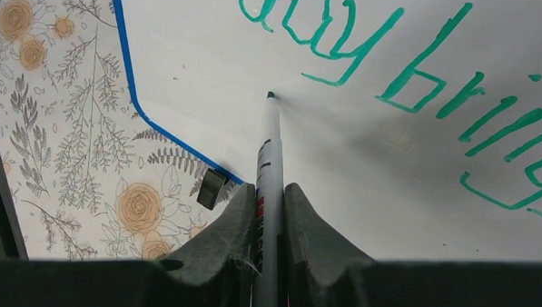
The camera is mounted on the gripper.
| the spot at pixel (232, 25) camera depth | 0.176m |
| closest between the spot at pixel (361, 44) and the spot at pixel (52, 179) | the spot at pixel (361, 44) |
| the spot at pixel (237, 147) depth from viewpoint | 0.241m |
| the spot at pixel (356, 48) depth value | 0.149m |
